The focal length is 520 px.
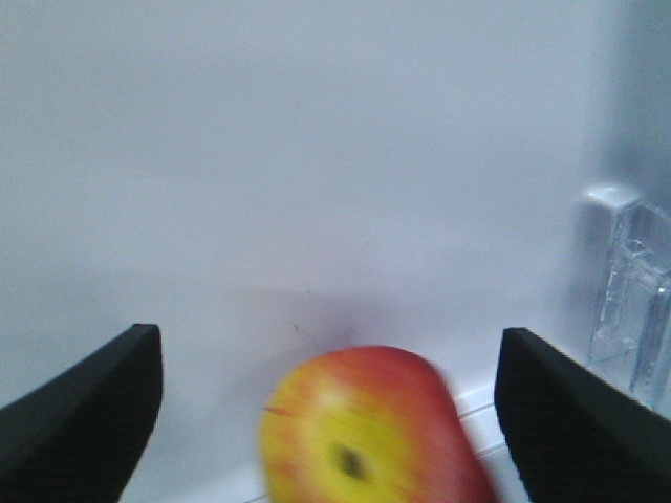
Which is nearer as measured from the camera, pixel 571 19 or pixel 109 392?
pixel 109 392

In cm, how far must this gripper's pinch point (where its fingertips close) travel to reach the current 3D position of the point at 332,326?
8.6

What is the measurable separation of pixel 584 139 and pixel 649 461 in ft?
0.501

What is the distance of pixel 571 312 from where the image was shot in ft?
0.786

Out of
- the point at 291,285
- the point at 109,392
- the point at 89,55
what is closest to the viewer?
the point at 109,392

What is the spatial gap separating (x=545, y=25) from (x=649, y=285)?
0.118 metres

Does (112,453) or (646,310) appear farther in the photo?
(646,310)

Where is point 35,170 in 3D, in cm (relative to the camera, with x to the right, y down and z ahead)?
(-9.3, -1.9, 15.9)

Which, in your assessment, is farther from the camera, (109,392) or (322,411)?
(322,411)

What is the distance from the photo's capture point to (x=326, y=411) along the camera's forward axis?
0.170 metres

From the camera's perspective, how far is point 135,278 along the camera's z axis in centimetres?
17.8

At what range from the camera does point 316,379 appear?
0.178 metres

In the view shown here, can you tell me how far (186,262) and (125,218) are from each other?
2.5 cm

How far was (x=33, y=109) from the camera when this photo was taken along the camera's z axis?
153 mm

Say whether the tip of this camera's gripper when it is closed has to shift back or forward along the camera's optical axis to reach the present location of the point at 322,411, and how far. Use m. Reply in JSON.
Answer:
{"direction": "forward", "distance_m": 0.050}

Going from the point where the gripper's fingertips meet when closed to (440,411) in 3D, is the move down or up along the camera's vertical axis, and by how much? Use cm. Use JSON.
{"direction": "down", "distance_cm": 2.8}

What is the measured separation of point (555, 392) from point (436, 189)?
10.6 centimetres

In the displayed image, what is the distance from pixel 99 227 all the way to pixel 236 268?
4.7 cm

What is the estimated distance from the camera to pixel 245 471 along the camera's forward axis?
8.78 inches

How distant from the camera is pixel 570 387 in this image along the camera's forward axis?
0.091 metres

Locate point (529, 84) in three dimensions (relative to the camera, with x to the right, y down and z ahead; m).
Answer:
(0.066, -0.052, 0.180)

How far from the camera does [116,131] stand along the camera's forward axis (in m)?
0.163

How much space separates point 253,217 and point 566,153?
0.121 meters

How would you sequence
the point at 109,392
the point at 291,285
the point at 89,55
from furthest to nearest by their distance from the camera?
1. the point at 291,285
2. the point at 89,55
3. the point at 109,392

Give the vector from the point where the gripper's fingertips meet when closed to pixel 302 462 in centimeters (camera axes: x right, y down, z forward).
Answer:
(-1.1, 4.3, 4.4)

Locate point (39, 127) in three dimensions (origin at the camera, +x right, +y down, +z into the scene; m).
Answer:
(-0.089, -0.032, 0.155)

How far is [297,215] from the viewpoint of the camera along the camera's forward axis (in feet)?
0.604
